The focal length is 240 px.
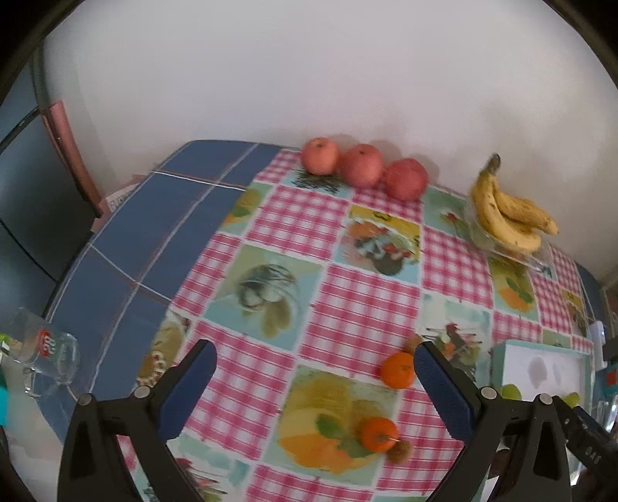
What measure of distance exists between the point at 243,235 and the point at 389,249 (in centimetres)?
20.6

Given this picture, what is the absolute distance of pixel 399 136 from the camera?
0.371 m

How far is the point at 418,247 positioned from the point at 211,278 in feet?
0.948

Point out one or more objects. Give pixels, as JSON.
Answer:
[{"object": "glass", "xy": [42, 355]}, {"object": "tray", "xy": [540, 367]}]

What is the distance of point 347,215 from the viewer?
346 mm

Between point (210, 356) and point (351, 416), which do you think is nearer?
point (210, 356)

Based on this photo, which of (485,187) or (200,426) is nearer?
(200,426)

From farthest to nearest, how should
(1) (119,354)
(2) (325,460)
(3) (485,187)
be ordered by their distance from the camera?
(3) (485,187), (1) (119,354), (2) (325,460)

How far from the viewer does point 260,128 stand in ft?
1.459

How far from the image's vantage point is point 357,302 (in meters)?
0.277

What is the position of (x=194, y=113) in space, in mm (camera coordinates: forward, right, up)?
(436, -293, 391)

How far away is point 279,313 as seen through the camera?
0.266 m

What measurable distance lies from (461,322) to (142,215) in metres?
0.545

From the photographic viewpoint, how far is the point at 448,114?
0.980 ft

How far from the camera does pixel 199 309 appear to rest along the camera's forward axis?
0.861ft

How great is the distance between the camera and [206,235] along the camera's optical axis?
0.323 m

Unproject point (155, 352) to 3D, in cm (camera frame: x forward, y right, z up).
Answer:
(22.9, -19.0, -9.8)

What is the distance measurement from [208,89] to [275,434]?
0.635 metres
